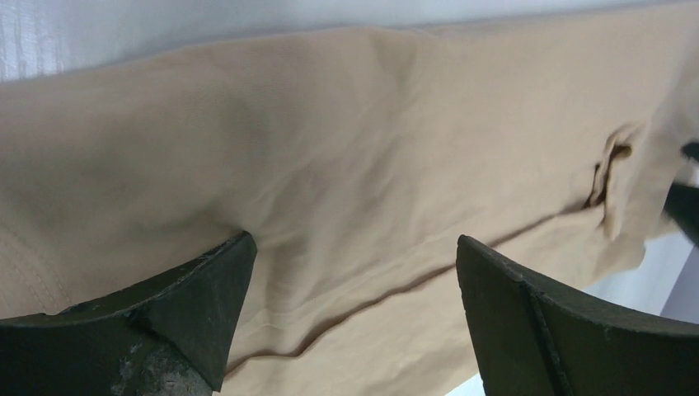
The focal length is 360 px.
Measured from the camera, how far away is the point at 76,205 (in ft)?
0.38

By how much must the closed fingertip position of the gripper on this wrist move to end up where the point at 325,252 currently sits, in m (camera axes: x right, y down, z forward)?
(-0.014, 0.008, 0.025)

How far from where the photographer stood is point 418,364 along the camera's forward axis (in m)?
0.25

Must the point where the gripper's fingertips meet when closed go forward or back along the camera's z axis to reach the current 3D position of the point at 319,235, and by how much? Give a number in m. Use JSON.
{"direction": "forward", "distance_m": 0.020}

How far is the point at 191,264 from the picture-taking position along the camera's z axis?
0.11 meters

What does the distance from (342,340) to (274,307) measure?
0.05 metres

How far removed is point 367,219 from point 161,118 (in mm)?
103

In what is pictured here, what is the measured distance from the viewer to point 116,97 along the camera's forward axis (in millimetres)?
109

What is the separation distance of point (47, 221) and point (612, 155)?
1.196 ft

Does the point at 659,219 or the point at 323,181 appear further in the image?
the point at 659,219

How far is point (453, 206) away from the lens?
0.21m

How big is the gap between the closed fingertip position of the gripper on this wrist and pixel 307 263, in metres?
0.03

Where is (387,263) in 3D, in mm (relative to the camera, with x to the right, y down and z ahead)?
(18, 35, 203)

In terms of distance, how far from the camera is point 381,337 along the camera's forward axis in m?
0.22

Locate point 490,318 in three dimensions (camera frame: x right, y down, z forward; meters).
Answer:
(0.042, 0.037, 0.112)

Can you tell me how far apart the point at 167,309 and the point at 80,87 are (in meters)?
0.07

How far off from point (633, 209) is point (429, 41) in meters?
0.32

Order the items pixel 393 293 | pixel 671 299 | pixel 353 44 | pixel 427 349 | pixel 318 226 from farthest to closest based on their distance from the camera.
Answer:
1. pixel 671 299
2. pixel 427 349
3. pixel 393 293
4. pixel 318 226
5. pixel 353 44

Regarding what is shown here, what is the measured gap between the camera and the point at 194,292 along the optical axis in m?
0.10

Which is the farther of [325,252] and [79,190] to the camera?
[325,252]

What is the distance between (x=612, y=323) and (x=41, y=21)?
0.513 feet

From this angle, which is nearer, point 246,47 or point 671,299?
point 246,47

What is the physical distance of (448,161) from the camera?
7.80 inches

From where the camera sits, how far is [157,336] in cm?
7.7

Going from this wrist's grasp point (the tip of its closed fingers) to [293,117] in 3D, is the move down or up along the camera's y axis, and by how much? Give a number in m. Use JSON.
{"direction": "up", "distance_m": 0.050}

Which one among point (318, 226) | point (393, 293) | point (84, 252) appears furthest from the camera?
point (393, 293)

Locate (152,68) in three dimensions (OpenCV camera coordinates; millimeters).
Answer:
(-65, -42, 113)
